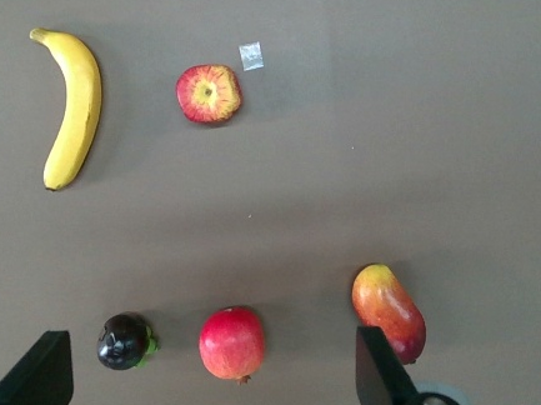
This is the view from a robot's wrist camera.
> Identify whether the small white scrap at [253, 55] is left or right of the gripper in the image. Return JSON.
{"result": "right"}
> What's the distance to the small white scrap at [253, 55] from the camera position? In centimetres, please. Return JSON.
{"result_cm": 56.7}
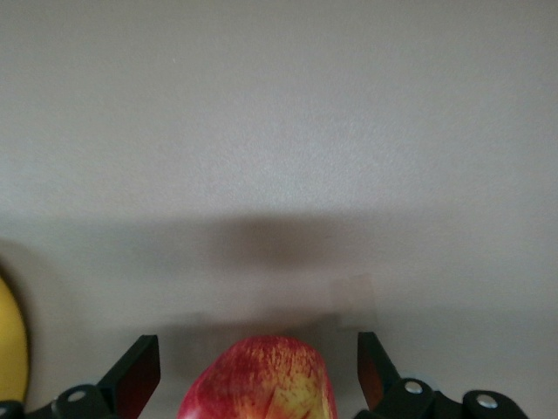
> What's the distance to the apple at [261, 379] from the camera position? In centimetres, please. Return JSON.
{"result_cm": 14.1}
